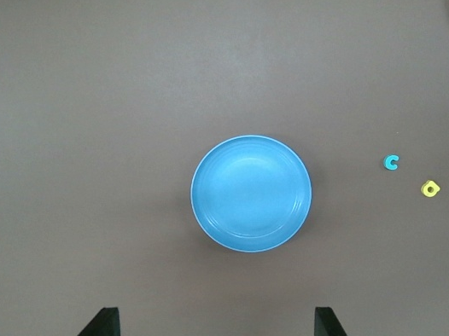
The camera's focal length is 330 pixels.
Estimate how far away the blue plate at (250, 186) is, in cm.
53.7
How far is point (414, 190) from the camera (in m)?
0.562
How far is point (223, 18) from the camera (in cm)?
50.7
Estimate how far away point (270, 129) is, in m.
0.542
